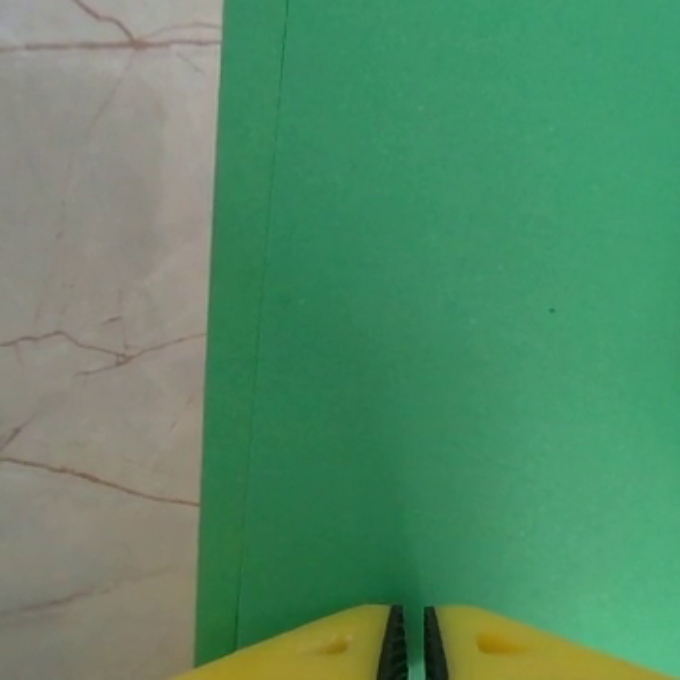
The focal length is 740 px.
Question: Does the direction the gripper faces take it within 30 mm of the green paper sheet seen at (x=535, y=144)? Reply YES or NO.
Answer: NO.

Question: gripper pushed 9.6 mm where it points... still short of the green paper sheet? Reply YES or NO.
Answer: YES.

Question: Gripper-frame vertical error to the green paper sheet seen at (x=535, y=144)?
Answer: 57 mm up.

